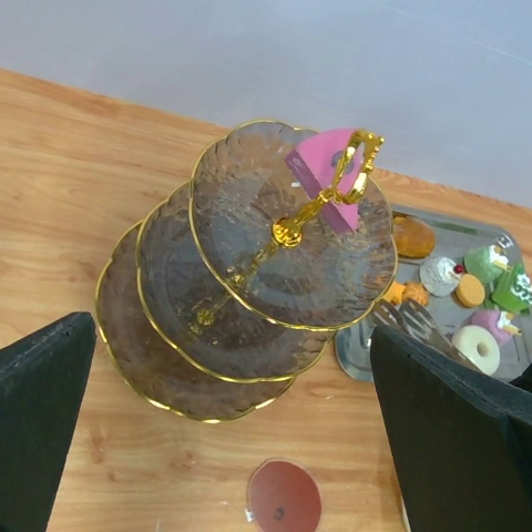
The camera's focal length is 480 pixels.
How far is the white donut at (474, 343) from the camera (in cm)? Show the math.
Actual size ≈ 7.0 cm
Edges: (460, 328), (499, 364)
Size in the image = √((499 − 460)² + (364 − 328)²) = 53 px
Depth = focal length × actual size / size in the image = 480 × 7.0 / 53 = 63.4 cm
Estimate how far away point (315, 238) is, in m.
0.341
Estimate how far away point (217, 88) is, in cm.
59.0
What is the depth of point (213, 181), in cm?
32.6
